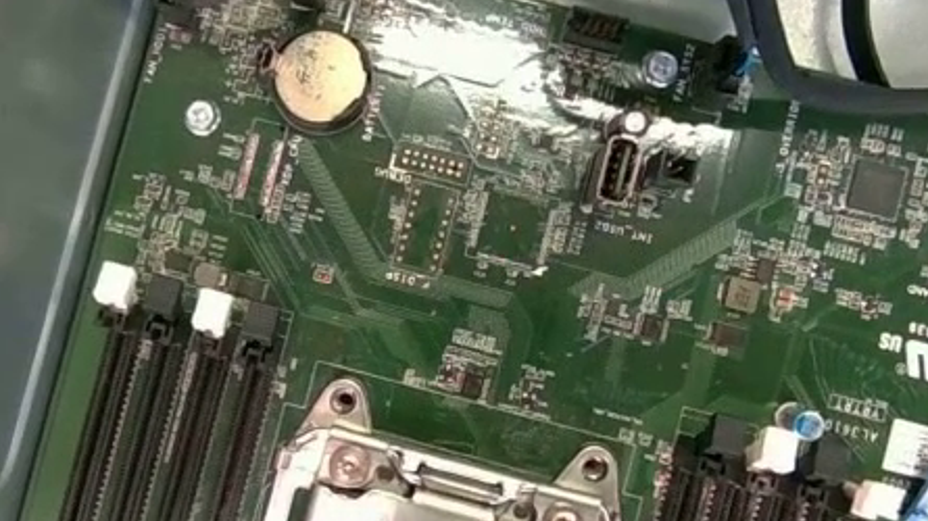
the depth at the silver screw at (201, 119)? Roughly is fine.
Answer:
0.18 metres
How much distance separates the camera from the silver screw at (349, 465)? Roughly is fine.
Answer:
0.17 metres
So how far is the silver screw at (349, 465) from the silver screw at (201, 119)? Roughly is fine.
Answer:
0.08 metres
